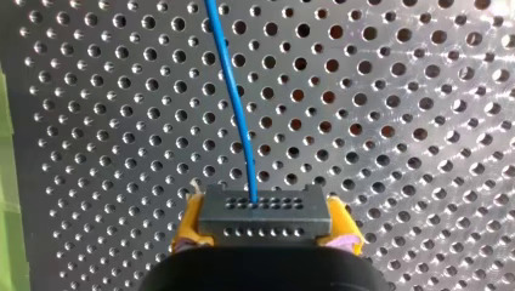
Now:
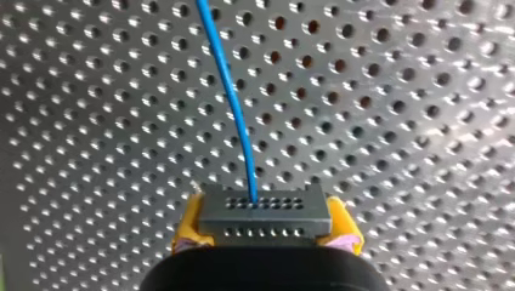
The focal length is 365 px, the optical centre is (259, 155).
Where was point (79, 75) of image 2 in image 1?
[82, 94]
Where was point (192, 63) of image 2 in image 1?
[192, 75]
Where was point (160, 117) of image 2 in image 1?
[165, 129]
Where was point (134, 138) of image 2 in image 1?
[140, 152]
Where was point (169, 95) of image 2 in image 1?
[171, 107]
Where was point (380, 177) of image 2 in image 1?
[383, 173]
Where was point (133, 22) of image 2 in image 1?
[132, 39]
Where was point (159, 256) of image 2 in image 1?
hidden
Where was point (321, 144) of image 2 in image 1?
[322, 145]
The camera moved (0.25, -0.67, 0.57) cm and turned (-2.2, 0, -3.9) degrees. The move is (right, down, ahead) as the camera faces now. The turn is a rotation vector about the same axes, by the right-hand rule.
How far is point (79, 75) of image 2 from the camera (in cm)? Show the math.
Same point in image 1: (82, 94)
Lens distortion: small
With the camera's turn undone = (82, 94) rotated by (2.2, 0, 3.9) degrees = (86, 67)
Parallax in y = 67 - 75 = -8 px, too small to triangulate
Estimated depth ~ 25.6 cm
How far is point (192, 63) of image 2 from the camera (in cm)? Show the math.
Same point in image 1: (192, 75)
Lens distortion: small
With the camera's turn undone = (192, 75) rotated by (2.2, 0, 3.9) degrees = (197, 56)
Parallax in y = 56 - 63 = -7 px, too small to triangulate
Estimated depth ~ 23.9 cm
